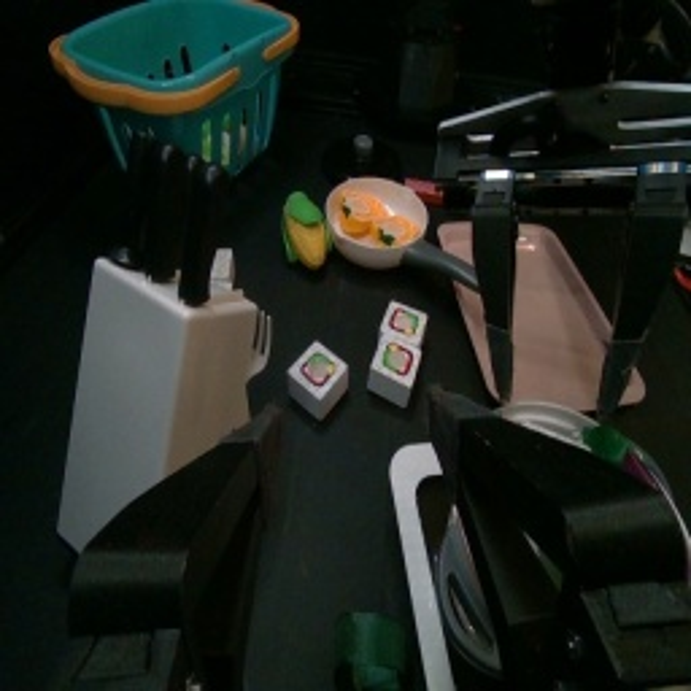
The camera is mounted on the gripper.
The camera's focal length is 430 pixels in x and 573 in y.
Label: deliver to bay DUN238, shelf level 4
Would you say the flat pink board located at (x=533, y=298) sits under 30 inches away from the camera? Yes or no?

yes

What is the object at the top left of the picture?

A teal basket with orange handles

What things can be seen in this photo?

There is a basket, a knife block, a toy corn cob, a small pan with orange pieces, three white cubes, a pink tray, and some black gripper parts.

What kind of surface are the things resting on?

A dark, black surface

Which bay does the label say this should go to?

It should go to bay DUN238.

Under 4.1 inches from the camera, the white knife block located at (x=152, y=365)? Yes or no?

no

